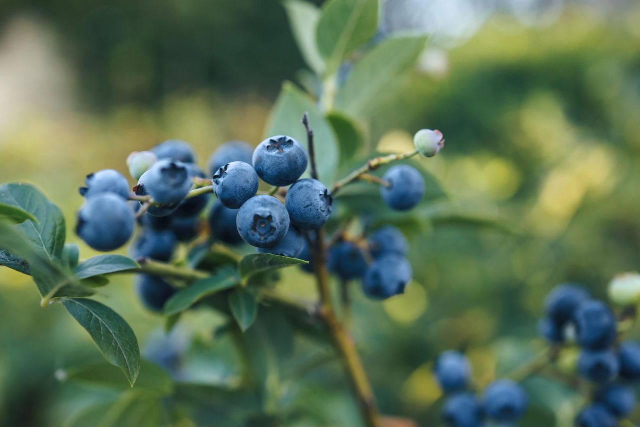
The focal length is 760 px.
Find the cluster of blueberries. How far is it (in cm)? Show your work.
Position in the image: (242, 209)
Endpoints: (84, 203), (416, 203)
Size in pixels = 416 - 84 = 332 px
Actual size ~ 9.1 cm
Depth = focal length * actual size / size in pixels = 760 * 9.1 / 332 = 20.8 cm
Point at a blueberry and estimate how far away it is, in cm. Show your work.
Position in the image: (105, 222)
Endpoints: (84, 241), (126, 202)
Size in pixels = sqrt((126 - 84)**2 + (241 - 202)**2) = 57 px
Actual size ~ 1.4 cm
Depth = focal length * actual size / size in pixels = 760 * 1.4 / 57 = 18.7 cm
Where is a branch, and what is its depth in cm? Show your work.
Position in the image: (369, 168)
Endpoints: (331, 189), (417, 150)
Size in pixels = sqrt((417 - 331)**2 + (189 - 150)**2) = 94 px
Actual size ~ 2.8 cm
Depth = focal length * actual size / size in pixels = 760 * 2.8 / 94 = 22.6 cm
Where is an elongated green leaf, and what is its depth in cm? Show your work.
Position in the image: (297, 131)
Endpoints: (280, 91), (335, 171)
Size in pixels = sqrt((335 - 280)**2 + (171 - 91)**2) = 97 px
Actual size ~ 3.3 cm
Depth = focal length * actual size / size in pixels = 760 * 3.3 / 97 = 25.9 cm
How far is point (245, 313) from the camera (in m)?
0.23
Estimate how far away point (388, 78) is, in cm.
27.7
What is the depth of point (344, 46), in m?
0.27
